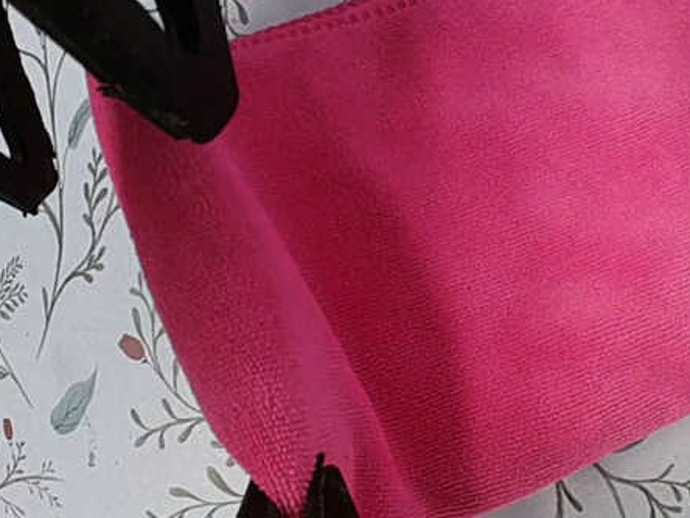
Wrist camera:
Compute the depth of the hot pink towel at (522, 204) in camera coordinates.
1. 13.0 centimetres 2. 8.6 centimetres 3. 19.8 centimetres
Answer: 1
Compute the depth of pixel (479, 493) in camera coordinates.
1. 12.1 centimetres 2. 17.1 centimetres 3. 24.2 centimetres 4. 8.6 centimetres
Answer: 1
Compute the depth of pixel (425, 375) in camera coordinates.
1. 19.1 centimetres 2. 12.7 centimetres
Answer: 2
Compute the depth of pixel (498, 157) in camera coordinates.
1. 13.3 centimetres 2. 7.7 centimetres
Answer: 1
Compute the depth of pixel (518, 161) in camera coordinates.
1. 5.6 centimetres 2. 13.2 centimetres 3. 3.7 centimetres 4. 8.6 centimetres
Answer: 2
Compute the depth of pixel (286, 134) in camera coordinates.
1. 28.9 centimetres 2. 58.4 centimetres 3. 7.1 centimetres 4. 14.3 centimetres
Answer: 4
